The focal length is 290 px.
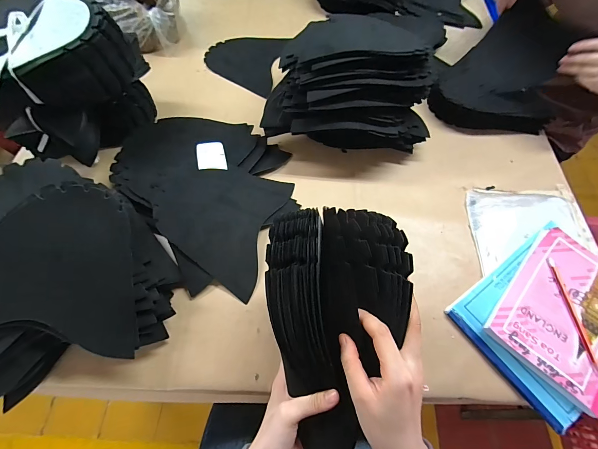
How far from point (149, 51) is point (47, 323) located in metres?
0.70

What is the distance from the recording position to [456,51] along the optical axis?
31.32 inches

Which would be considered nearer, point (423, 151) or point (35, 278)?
point (35, 278)

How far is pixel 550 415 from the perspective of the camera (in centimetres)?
41.9

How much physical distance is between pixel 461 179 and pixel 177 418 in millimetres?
1194

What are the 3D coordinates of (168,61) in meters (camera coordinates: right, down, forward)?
(-0.338, -0.422, 0.768)

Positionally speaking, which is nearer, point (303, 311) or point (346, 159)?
point (303, 311)

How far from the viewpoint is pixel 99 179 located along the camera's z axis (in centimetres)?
60.0

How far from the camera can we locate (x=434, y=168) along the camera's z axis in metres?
0.63

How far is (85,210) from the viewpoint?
433mm

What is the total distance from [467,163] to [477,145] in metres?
0.05

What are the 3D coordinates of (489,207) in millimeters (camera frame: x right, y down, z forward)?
(385, -35, 590)

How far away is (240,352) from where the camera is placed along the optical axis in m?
0.47

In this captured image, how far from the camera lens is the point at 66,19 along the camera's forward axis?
1.555ft

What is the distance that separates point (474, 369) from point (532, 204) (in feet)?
1.17

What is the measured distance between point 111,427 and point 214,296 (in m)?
0.91

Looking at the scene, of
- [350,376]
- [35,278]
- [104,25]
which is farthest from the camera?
[104,25]

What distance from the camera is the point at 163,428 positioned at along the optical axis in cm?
103.9

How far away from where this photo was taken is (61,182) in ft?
1.45

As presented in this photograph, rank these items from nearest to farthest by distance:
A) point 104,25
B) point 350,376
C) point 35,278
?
point 350,376 < point 35,278 < point 104,25

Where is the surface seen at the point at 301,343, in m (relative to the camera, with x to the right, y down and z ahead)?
(0.003, 0.117, 0.289)

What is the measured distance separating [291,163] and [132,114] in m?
0.35
